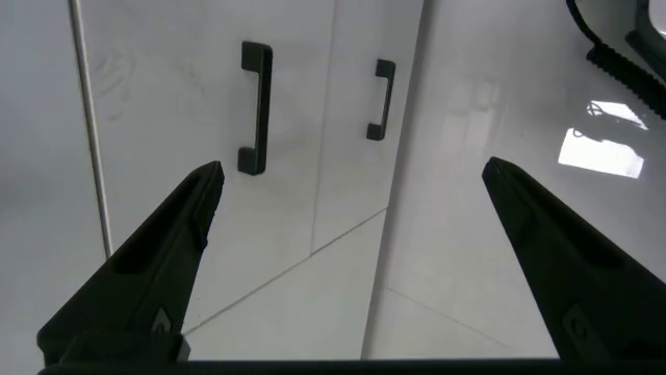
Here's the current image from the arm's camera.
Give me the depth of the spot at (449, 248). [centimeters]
65.3 centimeters
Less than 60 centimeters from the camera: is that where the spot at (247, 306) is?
yes
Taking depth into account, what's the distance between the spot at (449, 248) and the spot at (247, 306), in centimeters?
44.1 centimeters
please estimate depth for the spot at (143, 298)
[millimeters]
70 millimeters
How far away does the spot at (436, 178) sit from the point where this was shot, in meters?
0.635 meters
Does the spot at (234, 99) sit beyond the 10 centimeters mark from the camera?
yes
